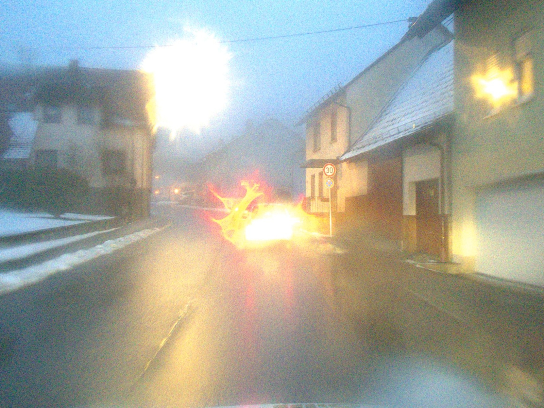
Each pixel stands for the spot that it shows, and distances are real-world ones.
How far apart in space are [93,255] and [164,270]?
3668 mm

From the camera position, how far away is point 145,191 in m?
34.3

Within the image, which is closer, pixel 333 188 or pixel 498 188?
pixel 498 188

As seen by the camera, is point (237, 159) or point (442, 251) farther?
point (237, 159)

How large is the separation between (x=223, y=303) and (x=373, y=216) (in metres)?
13.1

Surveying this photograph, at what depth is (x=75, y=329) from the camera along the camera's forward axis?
6.76 meters

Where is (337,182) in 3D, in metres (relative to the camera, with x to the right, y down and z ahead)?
(2.94, -0.91, 24.59)

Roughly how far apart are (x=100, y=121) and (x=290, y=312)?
28942 millimetres

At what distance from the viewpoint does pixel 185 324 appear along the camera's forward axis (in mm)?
7013

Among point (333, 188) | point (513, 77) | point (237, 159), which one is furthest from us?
point (237, 159)

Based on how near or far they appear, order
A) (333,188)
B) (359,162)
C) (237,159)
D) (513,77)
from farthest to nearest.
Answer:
1. (237,159)
2. (333,188)
3. (359,162)
4. (513,77)

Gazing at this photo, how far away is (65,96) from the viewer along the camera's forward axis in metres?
34.1

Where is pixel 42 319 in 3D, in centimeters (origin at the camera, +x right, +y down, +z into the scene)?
(-301, 144, 730)

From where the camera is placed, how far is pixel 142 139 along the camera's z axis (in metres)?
34.3

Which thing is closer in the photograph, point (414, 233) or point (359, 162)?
point (414, 233)

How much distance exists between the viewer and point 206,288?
986 cm

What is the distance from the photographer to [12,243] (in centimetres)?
1450

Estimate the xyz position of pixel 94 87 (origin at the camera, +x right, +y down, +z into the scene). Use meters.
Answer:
(-11.79, -7.38, 36.76)

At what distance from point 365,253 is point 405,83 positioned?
10992mm

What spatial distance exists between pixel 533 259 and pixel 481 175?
2.39m

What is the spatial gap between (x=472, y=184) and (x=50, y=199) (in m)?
18.8

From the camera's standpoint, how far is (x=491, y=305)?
8.43m

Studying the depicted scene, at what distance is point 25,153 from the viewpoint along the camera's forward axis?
30.9 m
